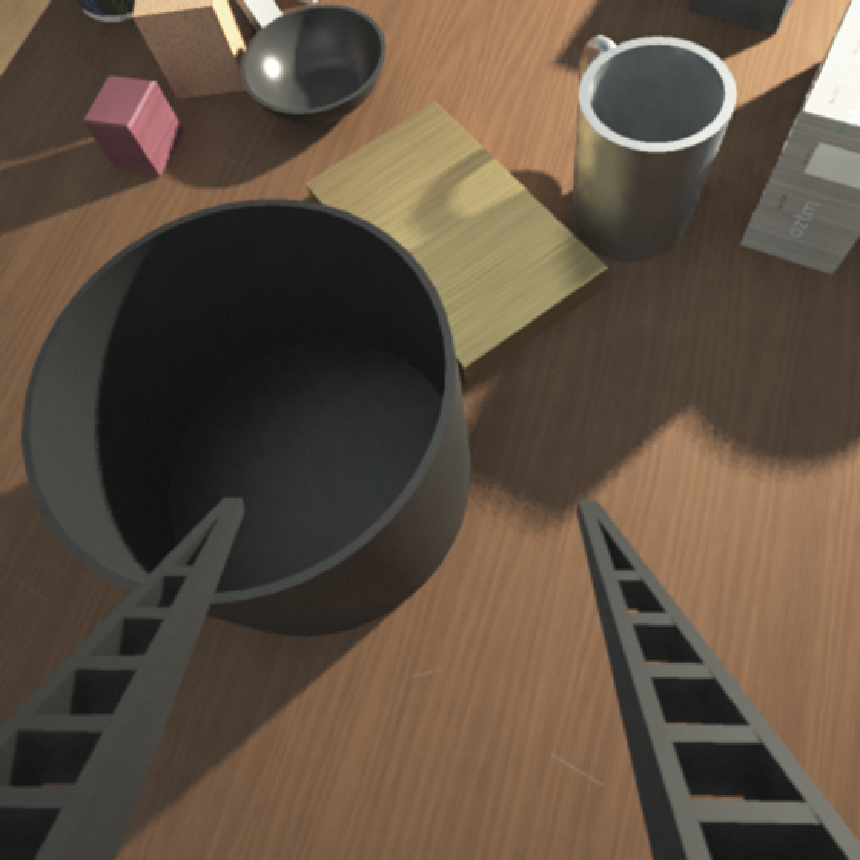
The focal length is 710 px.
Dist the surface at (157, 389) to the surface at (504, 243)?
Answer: 203mm
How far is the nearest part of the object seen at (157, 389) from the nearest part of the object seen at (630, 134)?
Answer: 119mm
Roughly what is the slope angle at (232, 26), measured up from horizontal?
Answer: 90°
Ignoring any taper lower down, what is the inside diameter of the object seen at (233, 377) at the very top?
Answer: 164mm
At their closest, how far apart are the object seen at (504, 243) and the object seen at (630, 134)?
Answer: 11mm
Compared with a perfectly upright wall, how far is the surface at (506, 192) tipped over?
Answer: 90°
